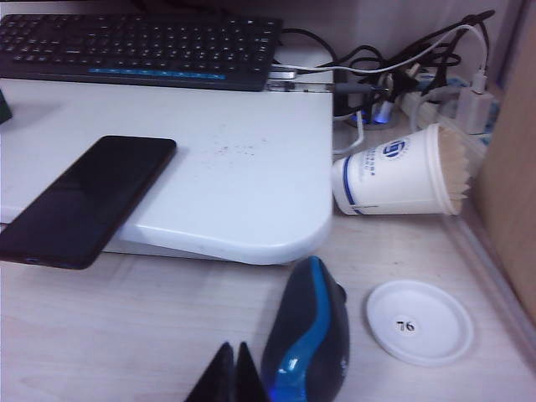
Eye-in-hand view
I need the approach-axis distance from the fingertips to the phone located at (x=64, y=229). Answer in millimetres. Number only.
Answer:
140
How far is the phone located at (x=64, y=229) displaced sideways from the gripper fingers (millimetres)? Number only. Positive means right.
Answer:
-132
